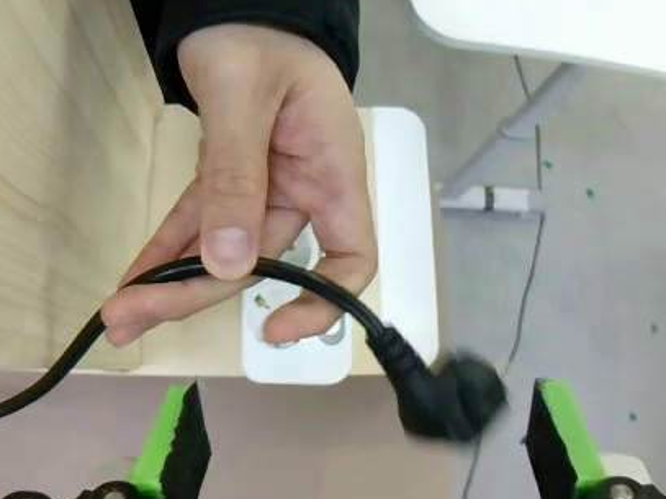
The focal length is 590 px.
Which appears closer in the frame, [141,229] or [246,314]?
[246,314]

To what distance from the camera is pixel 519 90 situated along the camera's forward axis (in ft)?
5.07

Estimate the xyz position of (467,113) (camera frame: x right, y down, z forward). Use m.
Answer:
(0.353, -0.358, 1.515)

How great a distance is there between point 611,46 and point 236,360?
0.49 metres

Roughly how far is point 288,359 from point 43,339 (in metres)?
0.17

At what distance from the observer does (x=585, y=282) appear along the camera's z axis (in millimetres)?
1432

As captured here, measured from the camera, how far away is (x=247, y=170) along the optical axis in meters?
0.20

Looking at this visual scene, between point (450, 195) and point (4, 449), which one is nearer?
point (4, 449)

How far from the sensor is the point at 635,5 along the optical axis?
1.902 ft

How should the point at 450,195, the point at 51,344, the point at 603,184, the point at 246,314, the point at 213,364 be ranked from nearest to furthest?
the point at 51,344 < the point at 246,314 < the point at 213,364 < the point at 450,195 < the point at 603,184

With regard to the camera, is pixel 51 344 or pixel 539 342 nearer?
pixel 51 344

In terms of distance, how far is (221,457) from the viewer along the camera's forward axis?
0.43 metres

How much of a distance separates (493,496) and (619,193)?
0.86 meters

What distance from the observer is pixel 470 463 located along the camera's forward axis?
1325mm

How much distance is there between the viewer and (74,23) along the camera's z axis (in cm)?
22.9

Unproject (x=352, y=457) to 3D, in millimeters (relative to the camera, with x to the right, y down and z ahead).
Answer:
(14, 160, 440)

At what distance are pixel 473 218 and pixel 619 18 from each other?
88.3 centimetres

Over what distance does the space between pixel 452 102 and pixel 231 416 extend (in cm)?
126.0

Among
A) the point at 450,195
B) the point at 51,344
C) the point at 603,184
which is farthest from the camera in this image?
the point at 603,184

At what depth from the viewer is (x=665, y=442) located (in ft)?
4.52

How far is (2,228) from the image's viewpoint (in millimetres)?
174

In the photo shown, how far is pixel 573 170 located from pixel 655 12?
3.107 feet

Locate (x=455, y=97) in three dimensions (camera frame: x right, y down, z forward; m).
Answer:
(0.325, -0.403, 1.521)
